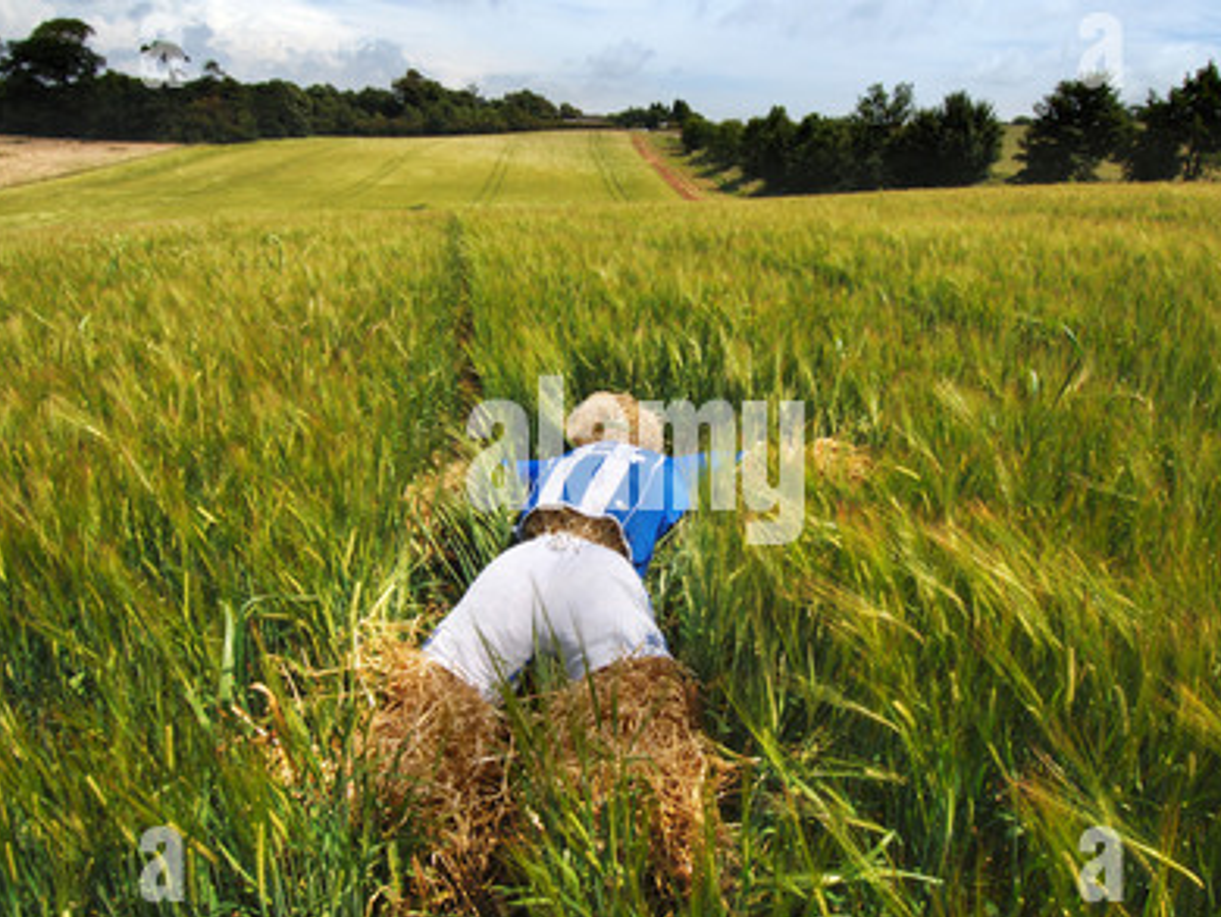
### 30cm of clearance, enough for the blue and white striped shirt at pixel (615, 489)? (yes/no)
no

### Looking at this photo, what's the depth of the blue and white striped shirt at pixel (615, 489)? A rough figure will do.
218cm

